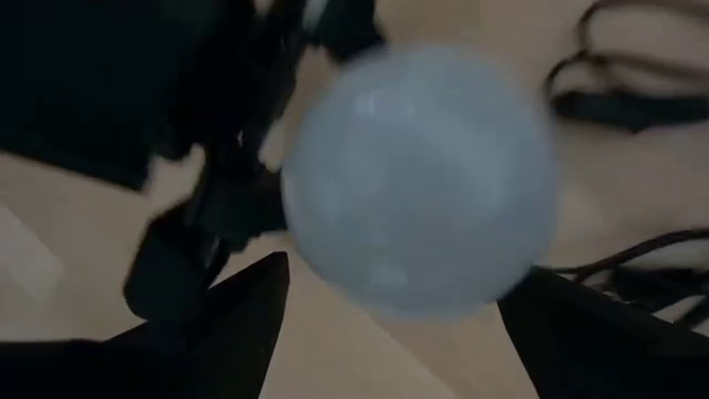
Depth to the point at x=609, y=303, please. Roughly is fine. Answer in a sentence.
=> The point at x=609, y=303 appears at a camera distance of 7 centimetres.
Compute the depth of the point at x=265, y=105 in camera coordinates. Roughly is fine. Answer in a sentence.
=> Seen from the camera, the point at x=265, y=105 lies at a depth of 13 centimetres.
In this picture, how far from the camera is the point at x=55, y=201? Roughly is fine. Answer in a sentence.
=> The distance between the lens and the point at x=55, y=201 is 27 centimetres.
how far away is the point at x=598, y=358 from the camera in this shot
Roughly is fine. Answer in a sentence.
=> In this image, the depth of the point at x=598, y=358 is roughly 7 centimetres.
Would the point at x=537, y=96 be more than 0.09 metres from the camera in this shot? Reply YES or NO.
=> YES.
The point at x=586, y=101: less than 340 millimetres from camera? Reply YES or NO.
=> YES.
